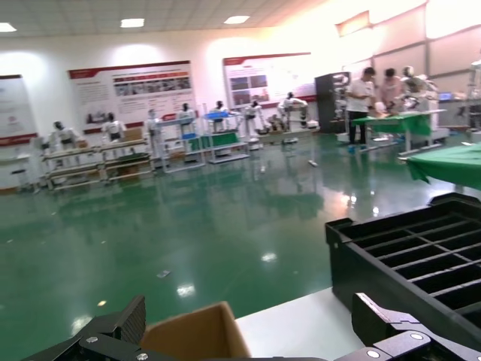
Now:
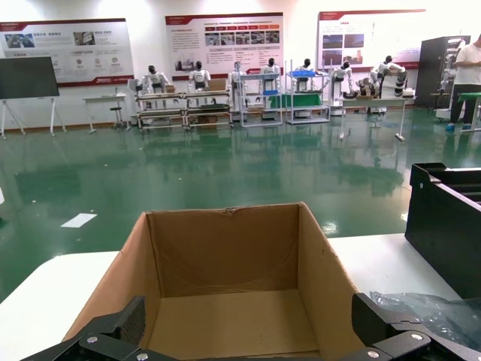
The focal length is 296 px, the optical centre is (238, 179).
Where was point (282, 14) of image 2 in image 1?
[189, 62]
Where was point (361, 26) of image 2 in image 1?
[262, 68]
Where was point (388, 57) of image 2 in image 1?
[290, 93]
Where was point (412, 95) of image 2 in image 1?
[316, 126]
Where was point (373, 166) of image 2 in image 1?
[295, 193]
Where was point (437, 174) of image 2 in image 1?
[346, 230]
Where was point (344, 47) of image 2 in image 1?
[251, 87]
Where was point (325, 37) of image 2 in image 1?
[231, 80]
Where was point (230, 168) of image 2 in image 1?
[158, 220]
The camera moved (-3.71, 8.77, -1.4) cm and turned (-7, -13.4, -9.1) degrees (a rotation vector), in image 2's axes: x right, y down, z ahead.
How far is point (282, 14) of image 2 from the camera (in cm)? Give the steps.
In image 1: (189, 62)
Lens distortion: small
Without the rotation = (189, 62) rotated by (7, 13.4, 9.1) degrees = (281, 17)
Disparity in y = 17 - 14 = 3 px, too small to triangulate
Estimated depth ≈ 647.9 cm
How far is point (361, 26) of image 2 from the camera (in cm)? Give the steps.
In image 1: (262, 68)
Lens distortion: small
Without the rotation = (262, 68) rotated by (7, 13.4, 9.1) degrees = (361, 28)
Disparity in y = 28 - 26 = 2 px, too small to triangulate
Estimated depth ≈ 650.4 cm
